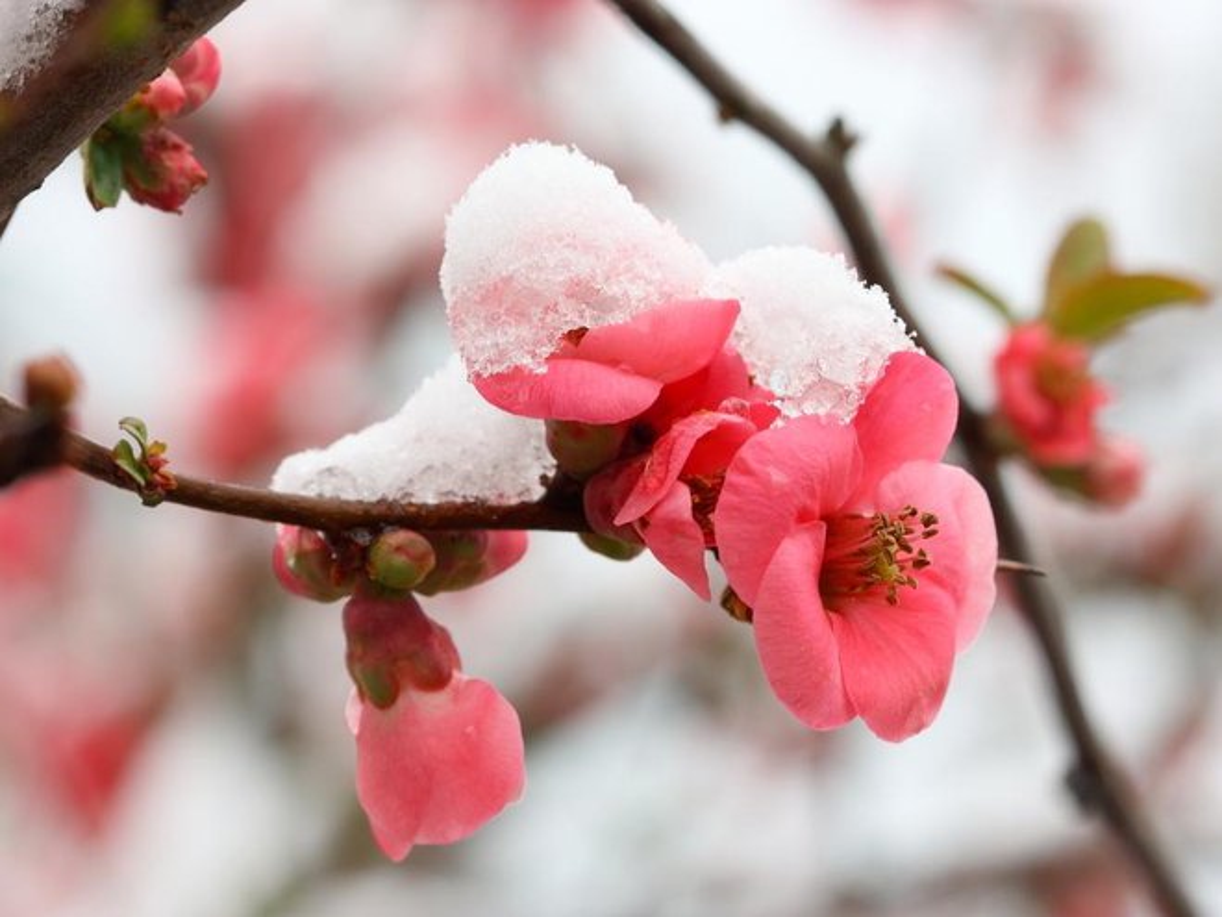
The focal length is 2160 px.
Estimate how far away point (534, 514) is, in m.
0.232
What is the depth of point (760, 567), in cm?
21.7
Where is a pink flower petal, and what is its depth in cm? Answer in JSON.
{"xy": [800, 634], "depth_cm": 21.5}
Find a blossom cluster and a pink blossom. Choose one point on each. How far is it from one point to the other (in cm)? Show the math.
Blossom cluster: pixel (663, 471), depth ≈ 21.8 cm
Pink blossom: pixel (861, 554), depth ≈ 23.2 cm
Gap in the image plane ≈ 2.3 cm
Depth gap = 23.2 - 21.8 = 1.4 cm
Distance = √(gap in the image plane² + depth gap²) = √(2.3² + 1.4²) = 2.7 cm
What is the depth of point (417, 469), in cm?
23.5
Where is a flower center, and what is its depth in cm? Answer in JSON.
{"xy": [874, 554], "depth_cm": 23.0}
